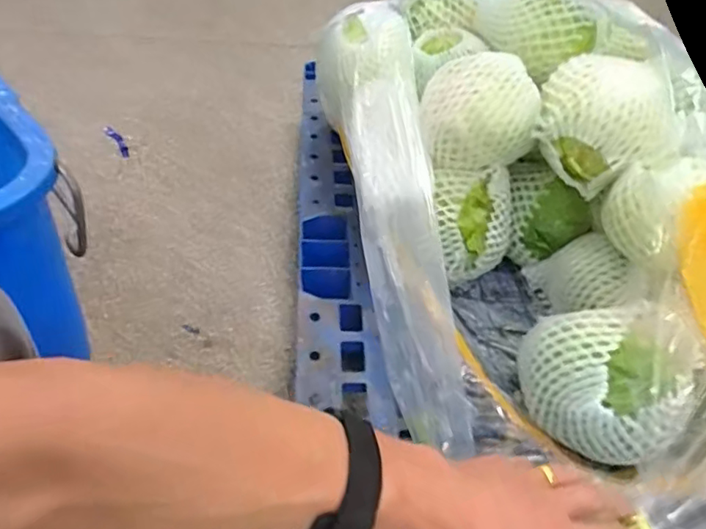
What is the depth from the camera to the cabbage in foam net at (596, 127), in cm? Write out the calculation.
Edges: (543, 155), (662, 75)
Real size across the view ≈ 16.2 cm
Size in pixels = √((662 − 543)² + (155 − 75)²) = 143 px
Focal length ≈ 550 px
Depth = focal length × real size ÷ size in pixels = 550 × 16.2 ÷ 143 = 62.3 cm
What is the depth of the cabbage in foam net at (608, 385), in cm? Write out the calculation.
Edges: (519, 382), (696, 382)
Real size across the view ≈ 16.9 cm
Size in pixels = 696 − 519 = 177 px
Depth = focal length × real size ÷ size in pixels = 550 × 16.9 ÷ 177 = 52.5 cm
